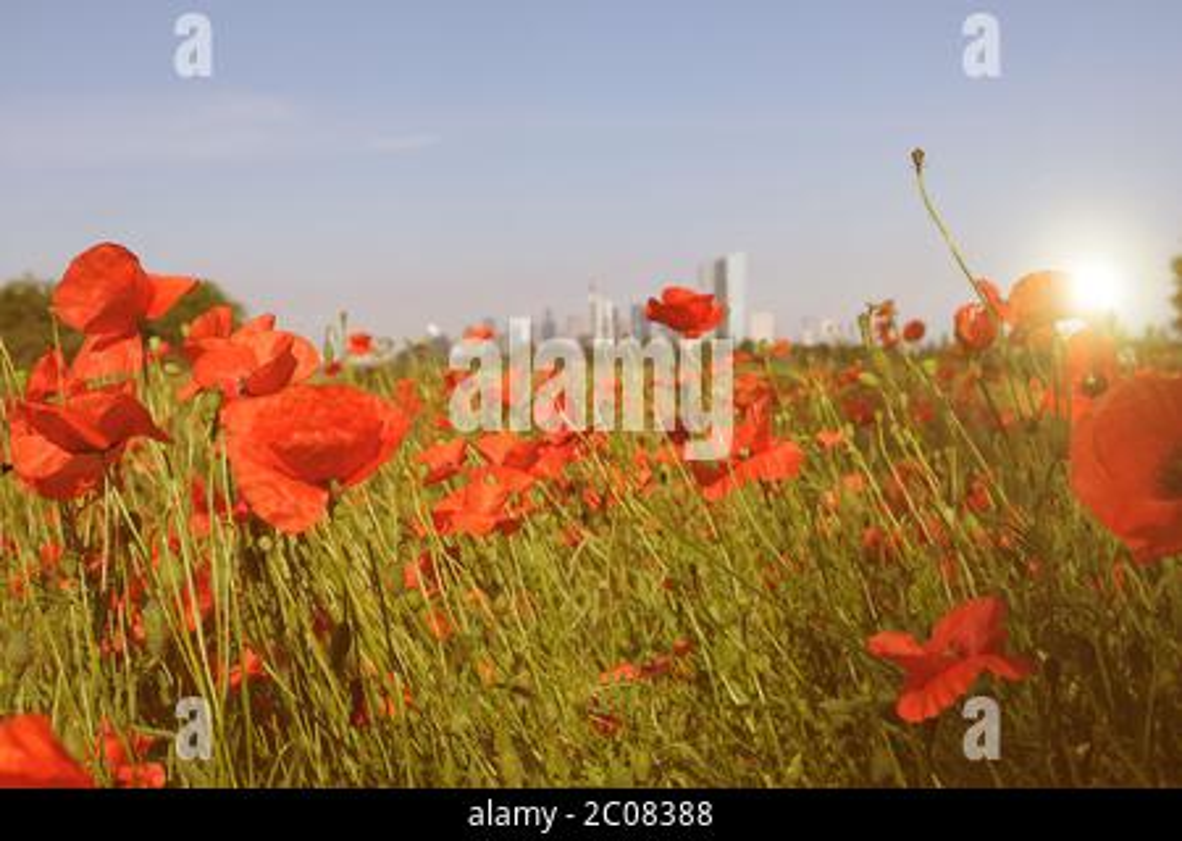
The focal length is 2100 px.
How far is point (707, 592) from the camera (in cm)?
111.0
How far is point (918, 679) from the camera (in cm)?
81.6
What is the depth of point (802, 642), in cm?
104.2
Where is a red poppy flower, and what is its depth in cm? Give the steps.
Location: (306, 448)
Endpoints: (235, 474), (403, 413)
Span in the image = sqrt((403 - 235)**2 + (474 - 413)**2) = 179 px
True span ~ 7.3 cm
Distance from the camera = focal length * true span / span in the image = 2100 * 7.3 / 179 = 85.6 cm
